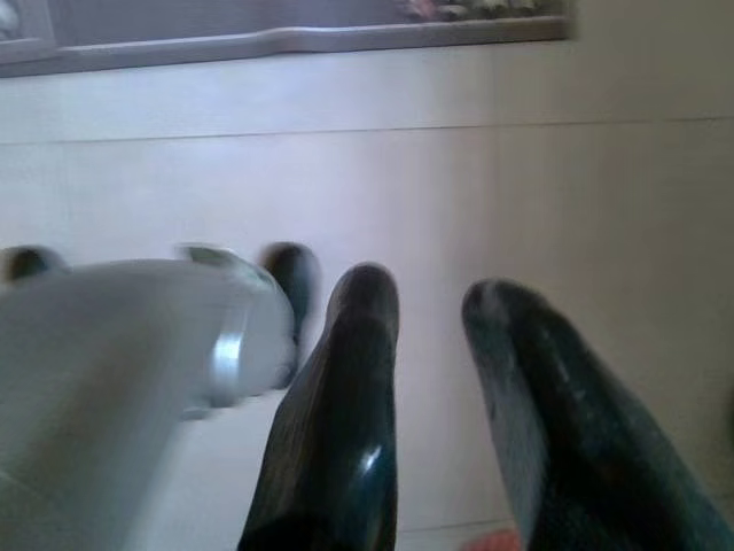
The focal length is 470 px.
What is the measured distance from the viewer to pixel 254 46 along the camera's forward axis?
579mm

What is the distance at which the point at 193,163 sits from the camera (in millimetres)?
600

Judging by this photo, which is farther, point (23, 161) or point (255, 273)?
point (23, 161)

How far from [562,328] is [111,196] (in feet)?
2.14

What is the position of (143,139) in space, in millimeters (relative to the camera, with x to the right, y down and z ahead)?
(-288, -168, 596)

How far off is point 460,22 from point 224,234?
0.41 metres

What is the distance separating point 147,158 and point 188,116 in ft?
0.25

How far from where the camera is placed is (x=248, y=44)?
57.9cm

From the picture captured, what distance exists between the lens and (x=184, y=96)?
0.59m

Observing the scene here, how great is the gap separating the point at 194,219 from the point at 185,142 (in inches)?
3.88

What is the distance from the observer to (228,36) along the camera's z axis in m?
0.58

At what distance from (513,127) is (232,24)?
384mm

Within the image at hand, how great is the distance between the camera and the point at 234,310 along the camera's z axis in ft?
0.77

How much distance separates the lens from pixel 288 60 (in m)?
0.58

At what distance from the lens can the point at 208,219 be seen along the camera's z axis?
2.002 ft

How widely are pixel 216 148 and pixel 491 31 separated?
1.263 ft

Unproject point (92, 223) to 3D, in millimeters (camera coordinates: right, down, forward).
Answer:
(-362, -62, 609)

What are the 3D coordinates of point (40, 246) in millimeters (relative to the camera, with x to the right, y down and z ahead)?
(-432, -32, 612)

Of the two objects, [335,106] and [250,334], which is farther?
[335,106]

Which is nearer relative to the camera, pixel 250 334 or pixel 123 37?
pixel 250 334

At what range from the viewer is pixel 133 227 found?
610mm
